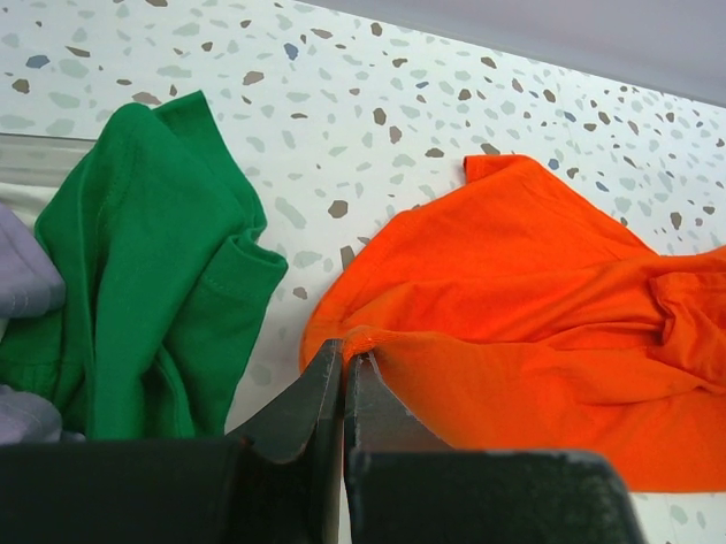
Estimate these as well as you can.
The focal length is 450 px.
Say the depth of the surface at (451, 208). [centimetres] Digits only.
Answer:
36.3
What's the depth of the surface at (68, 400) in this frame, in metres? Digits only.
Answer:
0.221
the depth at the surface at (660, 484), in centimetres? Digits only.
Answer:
32.1
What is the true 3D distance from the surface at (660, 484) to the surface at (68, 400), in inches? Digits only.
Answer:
15.4
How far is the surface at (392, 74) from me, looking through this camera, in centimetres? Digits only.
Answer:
44.0
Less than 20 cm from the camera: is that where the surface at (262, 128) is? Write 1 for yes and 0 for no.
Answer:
0
